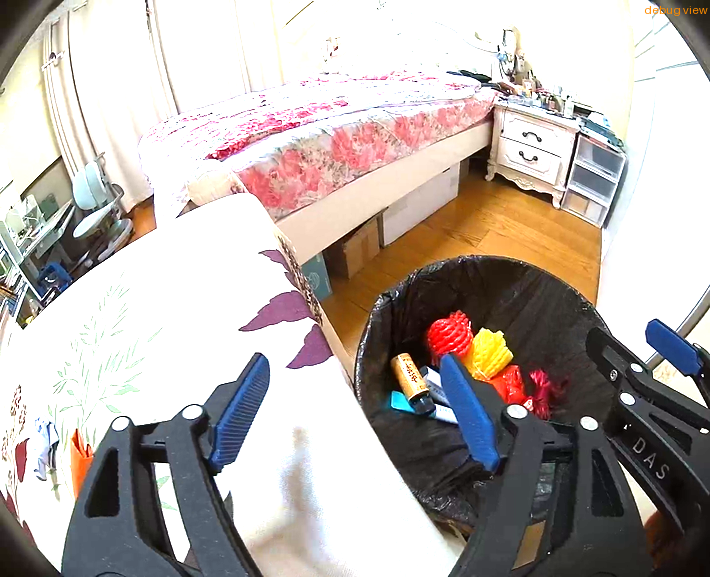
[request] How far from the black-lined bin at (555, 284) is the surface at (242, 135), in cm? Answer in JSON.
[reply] {"estimate_cm": 67}
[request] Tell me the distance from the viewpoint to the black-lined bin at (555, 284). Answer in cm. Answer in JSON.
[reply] {"estimate_cm": 25}
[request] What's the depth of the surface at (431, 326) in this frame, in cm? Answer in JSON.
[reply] {"estimate_cm": 28}
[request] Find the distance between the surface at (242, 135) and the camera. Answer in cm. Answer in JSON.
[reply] {"estimate_cm": 53}
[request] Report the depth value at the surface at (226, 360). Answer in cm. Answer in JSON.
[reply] {"estimate_cm": 15}
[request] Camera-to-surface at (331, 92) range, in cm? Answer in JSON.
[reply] {"estimate_cm": 93}
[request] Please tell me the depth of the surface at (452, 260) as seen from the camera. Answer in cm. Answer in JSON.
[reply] {"estimate_cm": 29}
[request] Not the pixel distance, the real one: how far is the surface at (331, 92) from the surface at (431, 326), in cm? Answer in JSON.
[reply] {"estimate_cm": 109}
